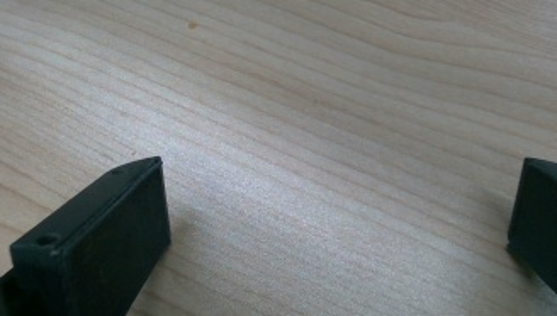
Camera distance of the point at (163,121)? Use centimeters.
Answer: Looks like 11.7 cm.
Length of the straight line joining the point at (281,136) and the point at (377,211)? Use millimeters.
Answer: About 36 mm.
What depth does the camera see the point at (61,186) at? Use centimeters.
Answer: Roughly 11.0 cm from the viewpoint.
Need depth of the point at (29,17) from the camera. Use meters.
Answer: 0.140 m.
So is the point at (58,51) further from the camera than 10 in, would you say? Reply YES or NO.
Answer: NO
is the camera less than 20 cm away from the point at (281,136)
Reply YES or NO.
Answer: YES
